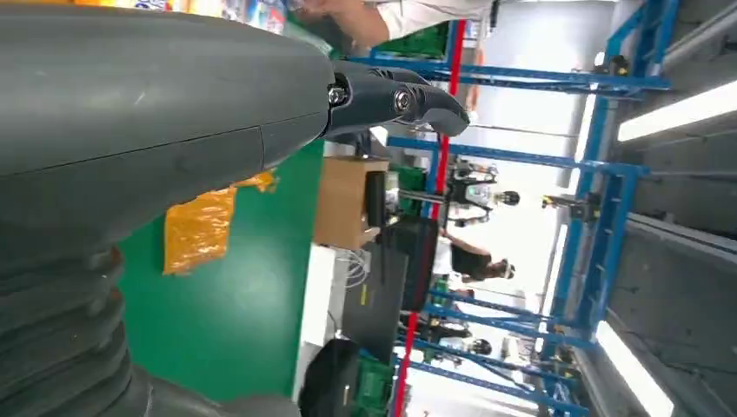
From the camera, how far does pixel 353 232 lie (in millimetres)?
805

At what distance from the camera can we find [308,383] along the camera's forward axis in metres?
0.91

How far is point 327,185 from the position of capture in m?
0.81
